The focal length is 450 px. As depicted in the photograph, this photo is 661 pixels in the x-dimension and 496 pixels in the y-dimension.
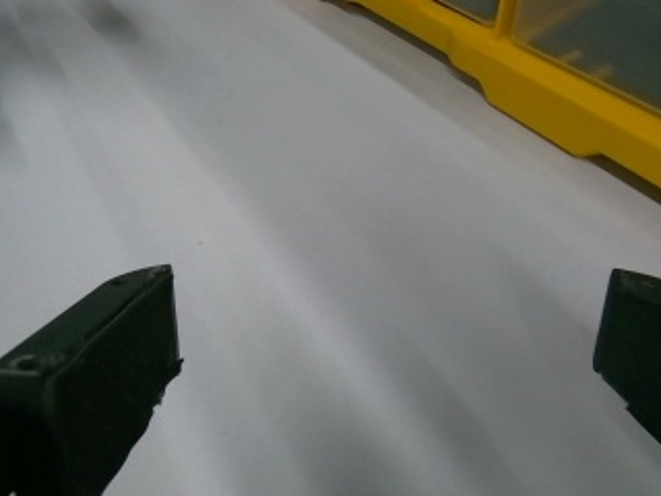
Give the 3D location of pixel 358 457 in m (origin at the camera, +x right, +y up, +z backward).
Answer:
(0.008, -0.059, -0.127)

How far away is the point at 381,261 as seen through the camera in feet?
0.544

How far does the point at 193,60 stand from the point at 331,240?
0.158 meters

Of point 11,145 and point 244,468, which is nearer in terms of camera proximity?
point 244,468

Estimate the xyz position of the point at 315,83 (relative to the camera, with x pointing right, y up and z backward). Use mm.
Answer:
(-8, 87, -237)

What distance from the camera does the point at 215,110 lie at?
230mm

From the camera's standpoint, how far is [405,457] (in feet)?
0.412

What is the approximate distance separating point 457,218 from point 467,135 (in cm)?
5.0

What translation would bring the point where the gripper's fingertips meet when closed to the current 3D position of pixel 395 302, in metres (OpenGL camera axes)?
(0.011, -0.012, -0.043)

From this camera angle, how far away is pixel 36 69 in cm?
27.0

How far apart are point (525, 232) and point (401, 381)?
0.076 m

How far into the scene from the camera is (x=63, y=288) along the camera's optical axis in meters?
0.171

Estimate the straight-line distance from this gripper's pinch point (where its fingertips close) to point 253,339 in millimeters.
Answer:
60

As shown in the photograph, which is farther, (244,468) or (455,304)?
(455,304)

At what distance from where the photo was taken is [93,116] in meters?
0.236

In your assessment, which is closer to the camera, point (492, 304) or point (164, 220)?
point (492, 304)

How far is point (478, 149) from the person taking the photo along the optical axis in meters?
0.197

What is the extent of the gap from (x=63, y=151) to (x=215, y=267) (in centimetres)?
11.5

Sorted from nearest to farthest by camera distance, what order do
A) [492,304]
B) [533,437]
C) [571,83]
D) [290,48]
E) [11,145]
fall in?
[533,437] → [492,304] → [571,83] → [11,145] → [290,48]

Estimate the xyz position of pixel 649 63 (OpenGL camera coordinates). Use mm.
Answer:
(114, 66, -157)

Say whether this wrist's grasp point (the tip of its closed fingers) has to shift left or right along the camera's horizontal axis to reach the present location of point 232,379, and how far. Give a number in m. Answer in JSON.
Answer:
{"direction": "left", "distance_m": 0.043}

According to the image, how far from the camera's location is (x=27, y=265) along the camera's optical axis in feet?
0.591

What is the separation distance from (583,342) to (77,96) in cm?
27.1

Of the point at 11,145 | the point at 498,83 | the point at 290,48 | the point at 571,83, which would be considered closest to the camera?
the point at 571,83

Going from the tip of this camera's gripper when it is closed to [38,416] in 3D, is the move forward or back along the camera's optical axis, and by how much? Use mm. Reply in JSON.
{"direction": "back", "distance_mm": 56}

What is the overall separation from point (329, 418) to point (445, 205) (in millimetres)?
94

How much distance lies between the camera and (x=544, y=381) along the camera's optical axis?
13.5 centimetres
